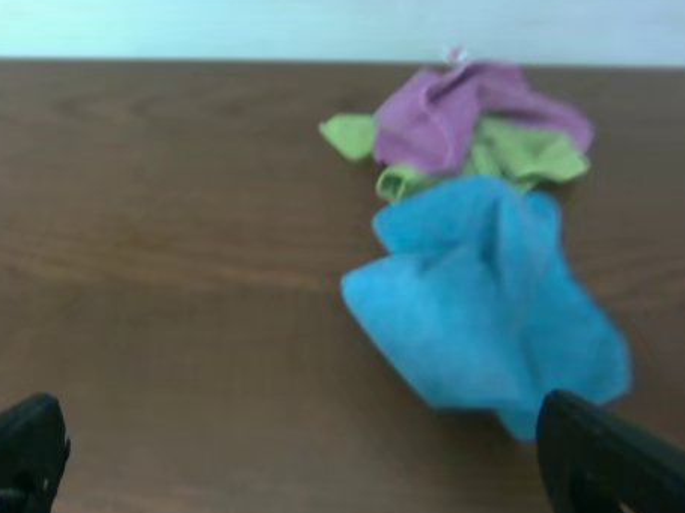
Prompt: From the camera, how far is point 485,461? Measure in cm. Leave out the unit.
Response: 32.5

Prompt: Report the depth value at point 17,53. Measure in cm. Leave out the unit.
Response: 63.3

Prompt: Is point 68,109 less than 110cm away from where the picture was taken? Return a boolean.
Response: true

